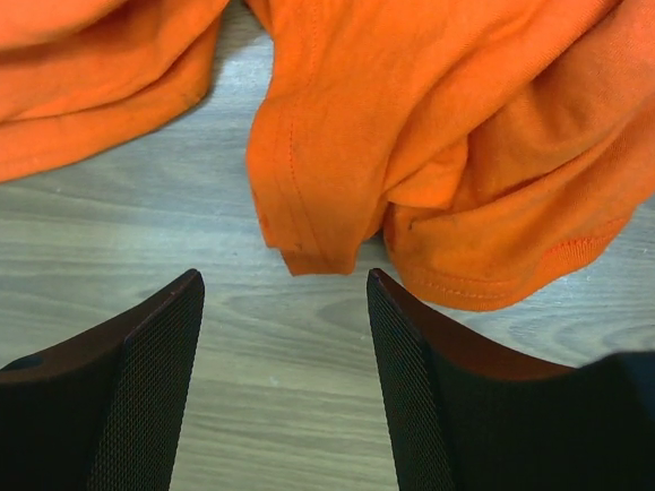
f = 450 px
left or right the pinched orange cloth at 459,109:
Right.
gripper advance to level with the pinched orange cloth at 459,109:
3 centimetres.
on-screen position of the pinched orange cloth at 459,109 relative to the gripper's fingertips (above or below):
Above.
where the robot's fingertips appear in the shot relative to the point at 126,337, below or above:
Above.
